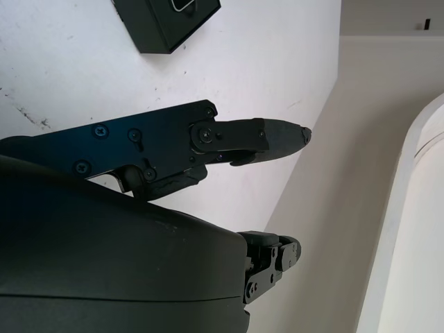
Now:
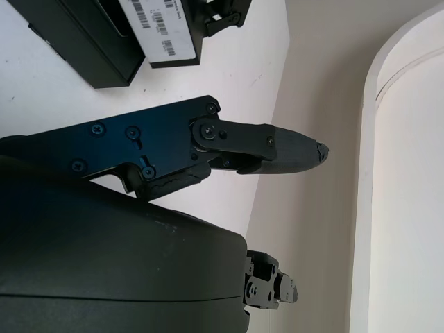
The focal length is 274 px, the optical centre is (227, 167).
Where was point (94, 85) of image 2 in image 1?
[141, 49]
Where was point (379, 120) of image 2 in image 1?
[417, 174]
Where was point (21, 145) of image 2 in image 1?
on the gripper
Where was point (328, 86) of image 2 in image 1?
[368, 130]
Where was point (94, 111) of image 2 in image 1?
[135, 73]
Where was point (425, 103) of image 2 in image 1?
out of view
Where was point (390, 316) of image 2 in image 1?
out of view
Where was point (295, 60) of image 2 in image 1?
[339, 100]
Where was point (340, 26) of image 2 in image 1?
[391, 77]
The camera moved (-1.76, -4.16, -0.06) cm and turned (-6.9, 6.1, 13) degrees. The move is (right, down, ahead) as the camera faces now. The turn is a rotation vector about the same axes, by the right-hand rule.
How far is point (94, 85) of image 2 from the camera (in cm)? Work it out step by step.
Same point in image 1: (141, 49)
Lens distortion: small
Corrected for the turn = (141, 49) rotated by (6.9, -6.1, -13) degrees = (70, 30)
Parallax in y = 30 - 85 = -55 px
Pixels from centre = 30 - 167 = -137 px
Depth = (focal length × move down - pixels from centre × move ahead) / parallax = (274 × (-4.16) - (-137) × (-0.06)) / (-55) = (-1139.84 - 8.22) / (-55) = -1148.06 / (-55) = 20.9 cm
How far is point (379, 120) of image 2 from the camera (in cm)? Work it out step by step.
Same point in image 1: (417, 174)
Lens distortion: small
Corrected for the turn = (417, 174) rotated by (6.9, -6.1, -13) degrees = (372, 104)
Parallax in y = 104 - 120 = -16 px
Pixels from centre = 104 - 167 = -63 px
Depth = (focal length × move down - pixels from centre × move ahead) / parallax = (274 × (-4.16) - (-63) × (-0.06)) / (-16) = (-1139.84 - 3.78) / (-16) = -1143.62 / (-16) = 71.5 cm
